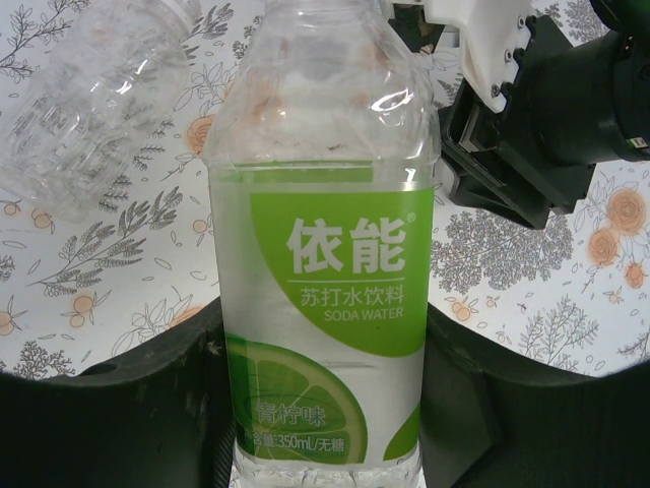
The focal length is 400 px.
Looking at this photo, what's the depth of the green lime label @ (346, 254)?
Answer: 3 inches
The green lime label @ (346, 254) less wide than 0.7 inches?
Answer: No
